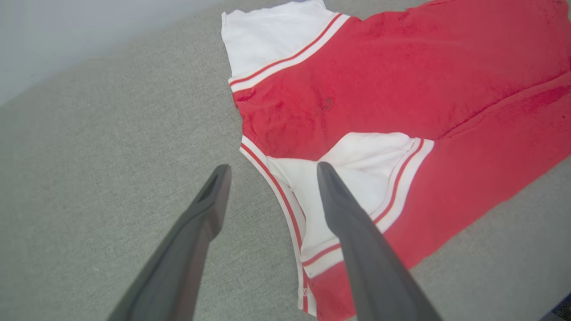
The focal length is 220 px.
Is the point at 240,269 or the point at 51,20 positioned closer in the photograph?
the point at 240,269

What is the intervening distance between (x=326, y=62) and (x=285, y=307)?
0.254 metres

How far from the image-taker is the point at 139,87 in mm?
259

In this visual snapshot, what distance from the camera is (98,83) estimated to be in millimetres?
269

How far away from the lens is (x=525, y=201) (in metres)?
0.210

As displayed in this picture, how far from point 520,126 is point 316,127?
229 millimetres

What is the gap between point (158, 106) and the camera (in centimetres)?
24.6

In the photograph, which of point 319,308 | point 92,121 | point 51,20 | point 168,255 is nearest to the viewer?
point 168,255

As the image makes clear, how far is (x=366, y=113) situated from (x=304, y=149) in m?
0.078

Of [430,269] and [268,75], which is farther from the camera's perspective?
[268,75]

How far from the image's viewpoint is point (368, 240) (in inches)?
2.60

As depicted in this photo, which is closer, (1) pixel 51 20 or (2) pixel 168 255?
(2) pixel 168 255

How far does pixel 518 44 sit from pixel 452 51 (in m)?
0.102

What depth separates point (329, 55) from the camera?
0.846 feet

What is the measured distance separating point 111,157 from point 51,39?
0.355 m

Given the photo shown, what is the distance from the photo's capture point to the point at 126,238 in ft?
0.650

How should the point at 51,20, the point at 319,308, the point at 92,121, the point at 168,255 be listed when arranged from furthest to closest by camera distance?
the point at 51,20 > the point at 92,121 > the point at 319,308 > the point at 168,255

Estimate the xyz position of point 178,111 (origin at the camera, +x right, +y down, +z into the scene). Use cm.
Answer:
(-12.0, -4.8, 24.2)

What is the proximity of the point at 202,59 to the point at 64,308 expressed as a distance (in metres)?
0.292

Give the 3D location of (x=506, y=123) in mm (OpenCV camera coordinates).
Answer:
(244, -34, 228)

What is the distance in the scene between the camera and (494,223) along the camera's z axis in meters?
0.203

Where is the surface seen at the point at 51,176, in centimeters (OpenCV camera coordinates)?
(-25.7, 2.5, 22.5)

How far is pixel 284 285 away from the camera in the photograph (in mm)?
185
